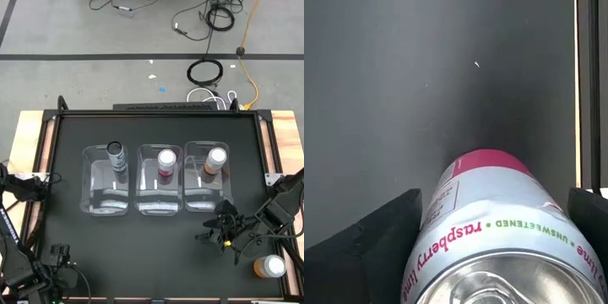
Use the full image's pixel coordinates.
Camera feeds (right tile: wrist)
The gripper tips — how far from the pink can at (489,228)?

It measures 4.0 centimetres.

